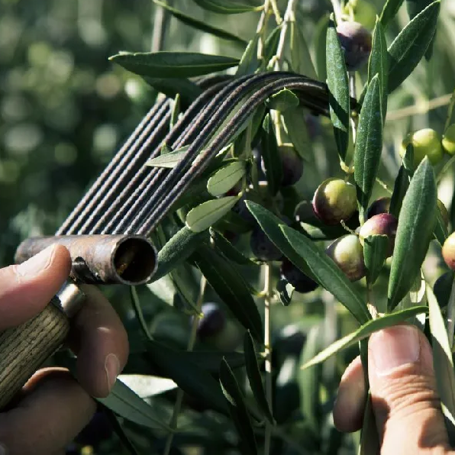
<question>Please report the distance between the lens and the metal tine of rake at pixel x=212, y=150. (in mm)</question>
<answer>382 millimeters.</answer>
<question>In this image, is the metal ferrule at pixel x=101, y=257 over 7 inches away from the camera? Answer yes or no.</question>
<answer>Yes.</answer>
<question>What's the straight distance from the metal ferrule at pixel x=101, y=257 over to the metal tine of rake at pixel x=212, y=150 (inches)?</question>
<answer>2.0 inches.</answer>
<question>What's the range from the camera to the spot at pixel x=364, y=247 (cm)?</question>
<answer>36.8 centimeters.</answer>
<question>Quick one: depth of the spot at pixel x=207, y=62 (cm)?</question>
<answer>44.1 centimeters.</answer>
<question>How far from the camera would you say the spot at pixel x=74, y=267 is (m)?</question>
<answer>0.382 meters.</answer>
